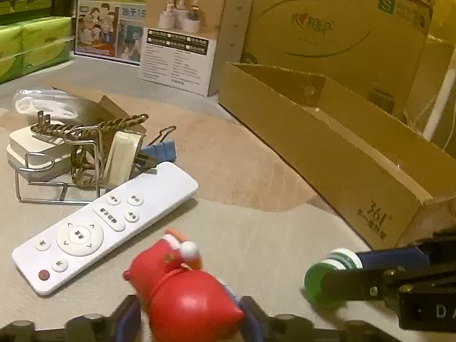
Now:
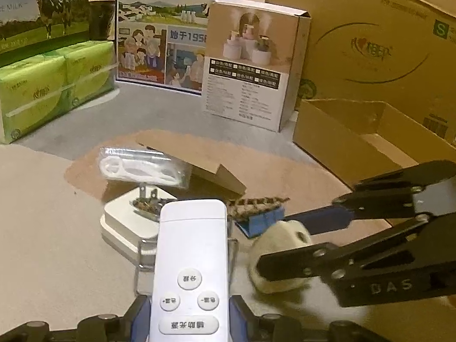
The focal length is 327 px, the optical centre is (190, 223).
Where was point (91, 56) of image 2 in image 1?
[47, 28]
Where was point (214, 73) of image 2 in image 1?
[150, 42]
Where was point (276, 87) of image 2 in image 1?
[204, 53]
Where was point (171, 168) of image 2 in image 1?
[73, 105]
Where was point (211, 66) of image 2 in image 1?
[148, 35]
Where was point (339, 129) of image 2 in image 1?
[252, 84]
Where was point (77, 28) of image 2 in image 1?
[40, 4]
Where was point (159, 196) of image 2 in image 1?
[51, 122]
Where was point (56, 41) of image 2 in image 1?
[20, 15]
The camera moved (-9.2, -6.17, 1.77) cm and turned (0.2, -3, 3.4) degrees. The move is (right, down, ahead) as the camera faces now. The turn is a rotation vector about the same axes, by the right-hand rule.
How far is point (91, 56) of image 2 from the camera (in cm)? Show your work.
Same point in image 1: (47, 28)
Lens distortion: too large to triangulate
Depth ~ 46.6 cm
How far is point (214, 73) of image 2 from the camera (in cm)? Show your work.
Same point in image 1: (150, 42)
Lens distortion: too large to triangulate
Depth ~ 45.0 cm
